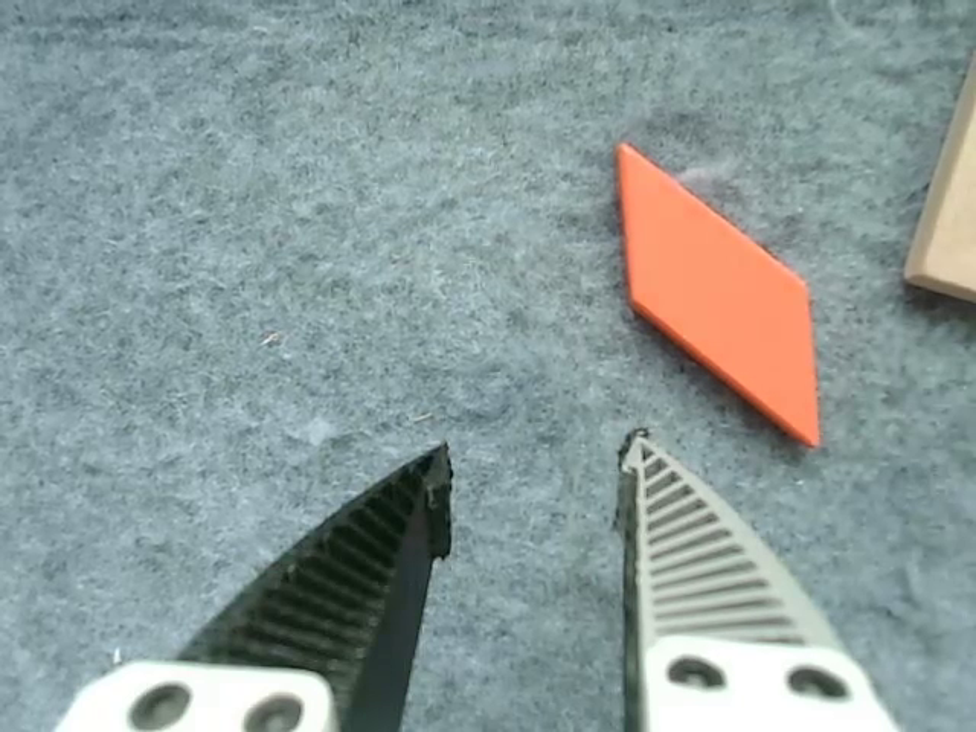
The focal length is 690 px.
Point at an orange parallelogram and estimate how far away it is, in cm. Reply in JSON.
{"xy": [703, 281], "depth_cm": 14.3}
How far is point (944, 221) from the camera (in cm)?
13.9
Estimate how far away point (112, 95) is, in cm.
17.1
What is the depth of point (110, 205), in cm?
17.0
